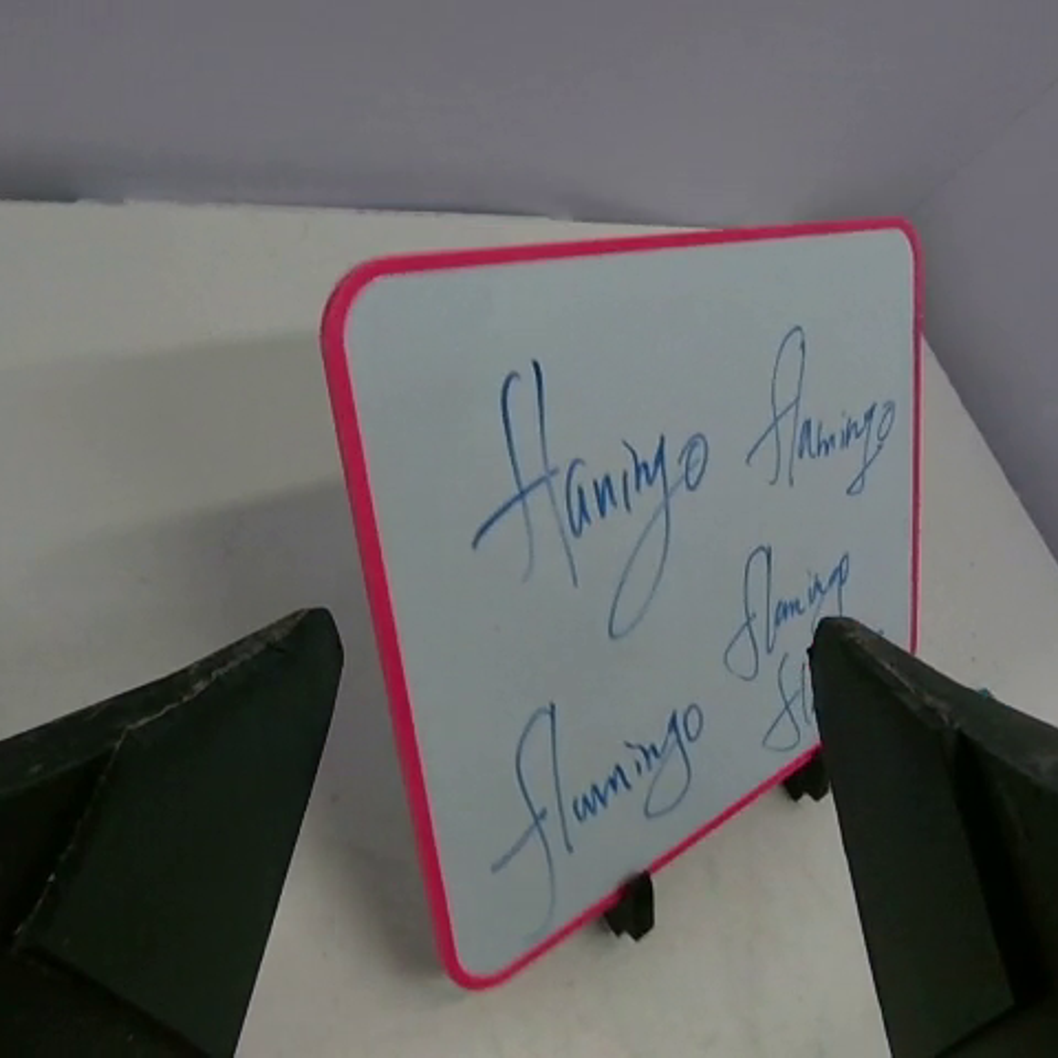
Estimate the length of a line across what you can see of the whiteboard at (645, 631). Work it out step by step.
Real size ~ 27.4 cm
Edge pixels: (615, 241), (664, 862)
Apparent size = sqrt((664 - 615)**2 + (862 - 241)**2) = 623 px
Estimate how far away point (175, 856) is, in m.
0.10
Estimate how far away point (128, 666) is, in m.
0.35
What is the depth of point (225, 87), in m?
0.42
